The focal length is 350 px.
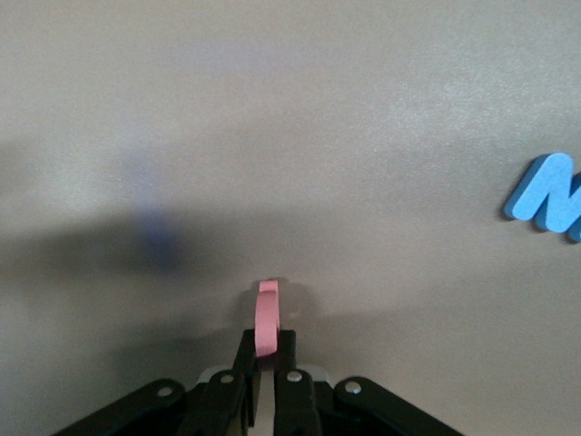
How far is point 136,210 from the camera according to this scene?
166mm

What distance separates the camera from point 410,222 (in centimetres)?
15.7

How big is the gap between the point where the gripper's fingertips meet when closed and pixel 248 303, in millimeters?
22

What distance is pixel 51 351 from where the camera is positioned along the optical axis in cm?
17.8

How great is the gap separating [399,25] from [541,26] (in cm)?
5.8

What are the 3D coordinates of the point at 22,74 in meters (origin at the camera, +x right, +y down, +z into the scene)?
(-0.127, -0.068, 0.164)

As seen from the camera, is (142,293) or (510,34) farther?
(142,293)

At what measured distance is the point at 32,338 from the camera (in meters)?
0.178

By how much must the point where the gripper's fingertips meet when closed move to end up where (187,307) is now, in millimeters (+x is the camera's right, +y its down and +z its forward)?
(-40, -17, 6)

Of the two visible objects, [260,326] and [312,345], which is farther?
[312,345]

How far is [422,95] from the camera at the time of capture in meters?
0.151

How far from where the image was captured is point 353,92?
15.3cm

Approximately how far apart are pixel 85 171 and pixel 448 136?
16.8cm

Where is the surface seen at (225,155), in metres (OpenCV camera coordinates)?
(-0.031, -0.029, 0.161)

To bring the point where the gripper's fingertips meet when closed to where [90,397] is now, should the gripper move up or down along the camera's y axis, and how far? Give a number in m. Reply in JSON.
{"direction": "down", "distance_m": 0.032}

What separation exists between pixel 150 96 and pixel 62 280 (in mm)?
100

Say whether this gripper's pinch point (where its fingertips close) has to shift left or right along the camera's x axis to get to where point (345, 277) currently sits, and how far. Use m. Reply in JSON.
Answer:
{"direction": "right", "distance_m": 0.035}

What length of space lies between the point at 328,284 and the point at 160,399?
85 millimetres

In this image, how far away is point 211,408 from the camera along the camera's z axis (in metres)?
0.095

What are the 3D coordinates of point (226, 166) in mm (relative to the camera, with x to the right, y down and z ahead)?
(-30, -24, 161)

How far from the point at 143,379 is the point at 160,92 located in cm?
14.0

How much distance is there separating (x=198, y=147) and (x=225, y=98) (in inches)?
1.00

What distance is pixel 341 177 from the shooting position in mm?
158

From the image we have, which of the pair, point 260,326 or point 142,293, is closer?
point 260,326

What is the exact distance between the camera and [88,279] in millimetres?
172
